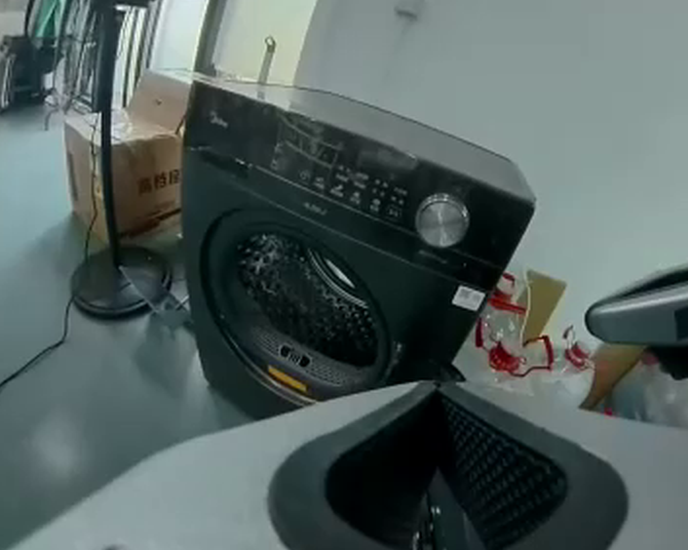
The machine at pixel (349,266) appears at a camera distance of 438 mm.
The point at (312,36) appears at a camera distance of 963 mm.
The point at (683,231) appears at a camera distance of 617 mm.
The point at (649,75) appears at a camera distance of 483 mm.
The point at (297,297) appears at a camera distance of 678 mm.
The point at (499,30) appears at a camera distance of 672 mm.
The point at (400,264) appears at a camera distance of 389 mm.
